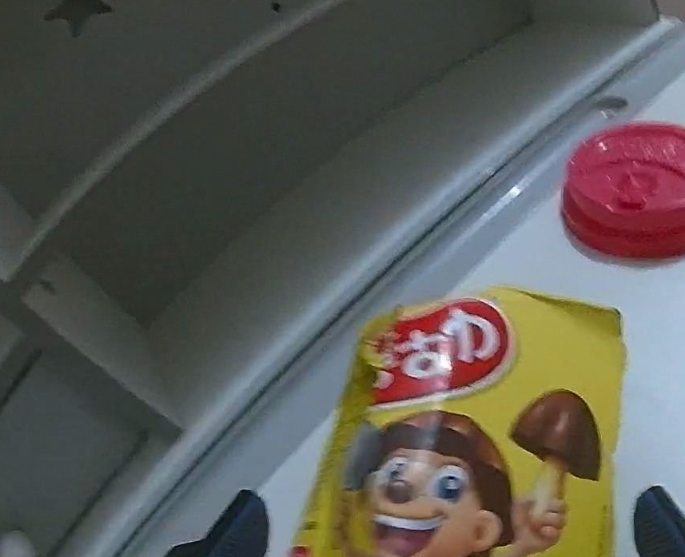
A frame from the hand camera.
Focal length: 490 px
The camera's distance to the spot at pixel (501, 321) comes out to 11.4 centimeters.
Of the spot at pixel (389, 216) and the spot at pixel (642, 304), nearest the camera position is the spot at pixel (642, 304).
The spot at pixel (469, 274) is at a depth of 22.0 centimeters.
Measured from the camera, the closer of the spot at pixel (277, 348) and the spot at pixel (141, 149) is the spot at pixel (141, 149).
